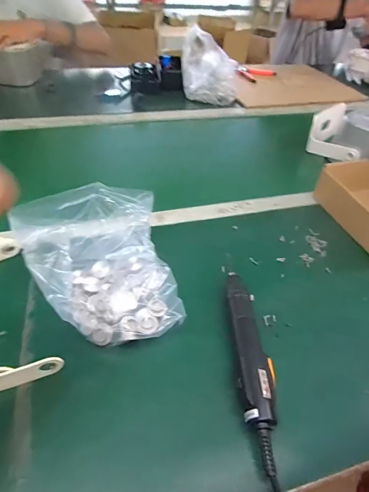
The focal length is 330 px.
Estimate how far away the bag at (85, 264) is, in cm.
40.0
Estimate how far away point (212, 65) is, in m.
0.922
